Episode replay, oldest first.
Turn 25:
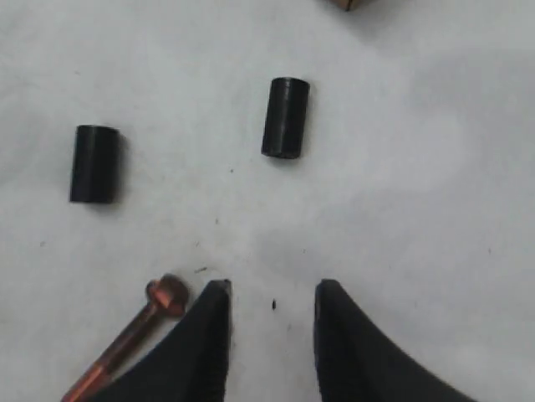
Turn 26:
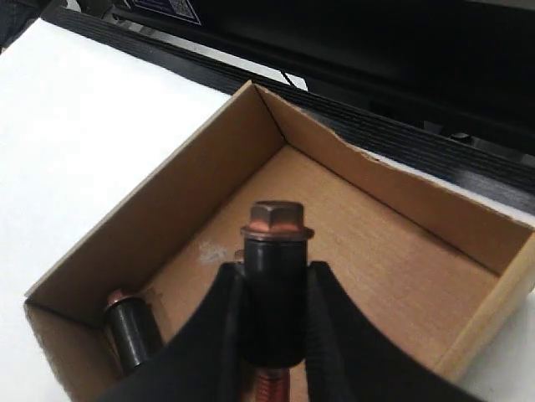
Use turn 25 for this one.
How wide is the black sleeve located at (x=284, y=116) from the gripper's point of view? ~1.8 cm
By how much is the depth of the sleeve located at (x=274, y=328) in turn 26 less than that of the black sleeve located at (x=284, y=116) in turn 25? 7.8 cm
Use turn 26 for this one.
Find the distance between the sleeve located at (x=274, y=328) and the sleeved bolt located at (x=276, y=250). ~2.0 cm
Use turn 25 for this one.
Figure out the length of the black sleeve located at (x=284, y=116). ~3.7 cm
